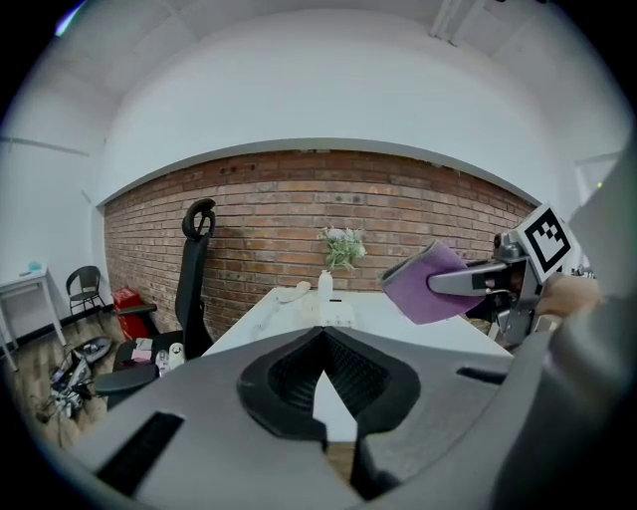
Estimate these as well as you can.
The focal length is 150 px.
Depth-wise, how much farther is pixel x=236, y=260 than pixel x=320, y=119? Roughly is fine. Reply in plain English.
Seen from the camera, pixel x=236, y=260 lies further off than pixel x=320, y=119 by about 24 cm.
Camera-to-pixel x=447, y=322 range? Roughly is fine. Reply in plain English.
Measured from the camera, pixel x=447, y=322 is 42 cm away.
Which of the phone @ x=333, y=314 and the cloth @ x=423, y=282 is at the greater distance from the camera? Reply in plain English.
Ranking the phone @ x=333, y=314 and the cloth @ x=423, y=282 by depth, the farther comes out as the phone.
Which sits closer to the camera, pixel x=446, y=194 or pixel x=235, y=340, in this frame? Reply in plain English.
Between pixel x=446, y=194 and pixel x=235, y=340, the lens is nearest to pixel x=235, y=340.
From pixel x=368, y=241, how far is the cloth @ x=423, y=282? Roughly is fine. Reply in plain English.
The estimated distance from the cloth @ x=423, y=282 to pixel x=368, y=241 is 53 cm.
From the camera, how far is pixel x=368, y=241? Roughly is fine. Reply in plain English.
Pixel x=368, y=241 has a depth from the camera of 70 cm.
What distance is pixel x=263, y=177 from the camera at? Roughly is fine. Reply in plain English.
Measured from the camera, pixel x=263, y=177 is 69 cm away.
